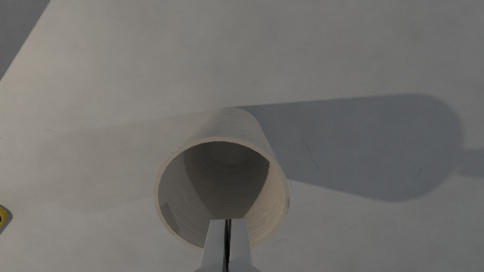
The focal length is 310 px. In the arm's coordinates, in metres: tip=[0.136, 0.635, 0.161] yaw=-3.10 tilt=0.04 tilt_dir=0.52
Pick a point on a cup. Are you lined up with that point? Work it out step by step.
Cup: pixel (222, 180)
Going straight down, the gripper lands at: (238, 142)
Gap right in the picture ≈ -0.014 m
Gap up in the picture ≈ -0.025 m
Picture right, in the arm's axes = (cos(yaw), sin(yaw)) = (cos(-3.10), sin(-3.10)) = (-0.999, -0.042)
Picture up, in the arm's axes = (-sin(yaw), cos(yaw)) = (0.042, -0.999)
Move = gap right × picture right + gap up × picture up = -0.014 × (-0.999, -0.042) + (-0.025) × (0.042, -0.999) = (0.013, 0.026) m
Goal = tip + move = (0.136, 0.635) + (0.013, 0.026) = (0.149, 0.661) m
Distance to move = √(0.013² + 0.026²) = 0.029 m
Lined up (within 0.02 m)? 0.029 ≥ 0.02, so no
